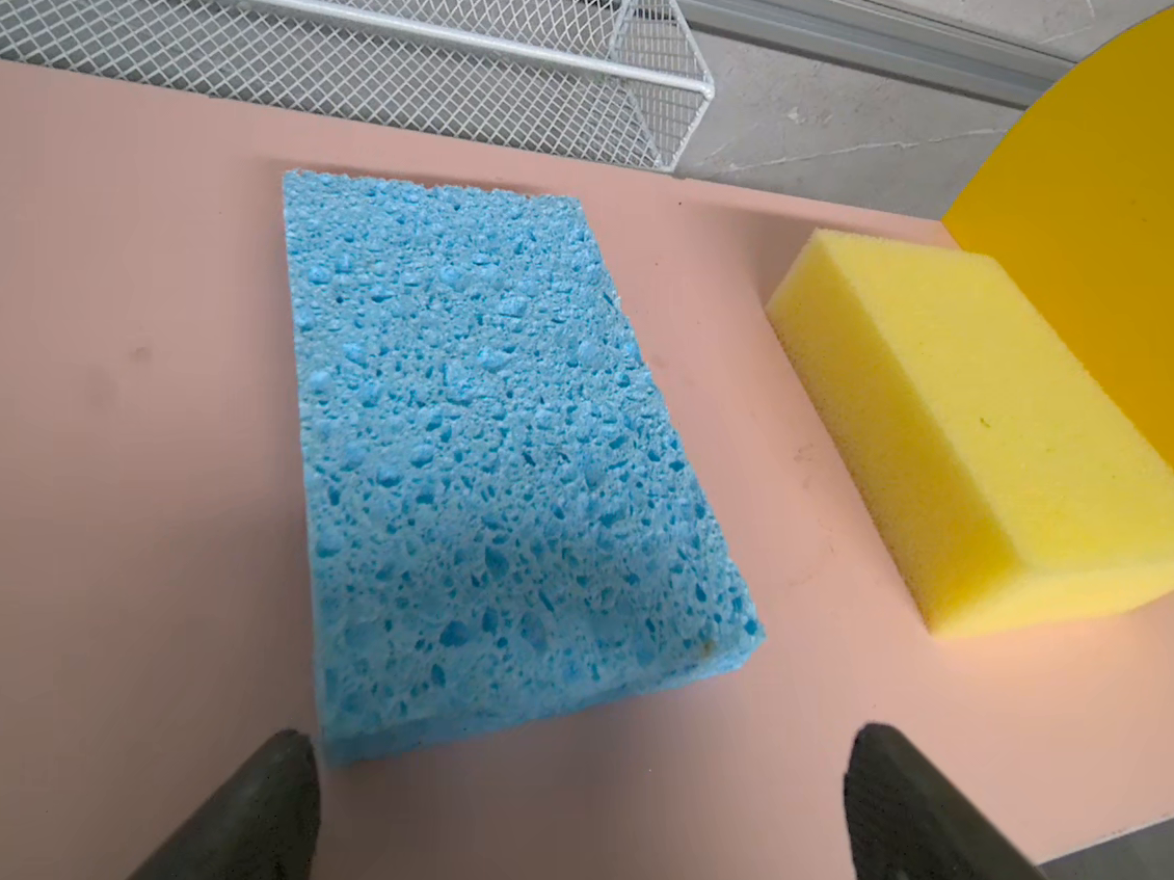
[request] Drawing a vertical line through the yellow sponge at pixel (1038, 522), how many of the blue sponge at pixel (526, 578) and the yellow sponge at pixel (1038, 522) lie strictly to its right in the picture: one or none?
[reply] none
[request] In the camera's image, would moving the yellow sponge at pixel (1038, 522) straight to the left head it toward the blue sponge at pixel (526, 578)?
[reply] yes
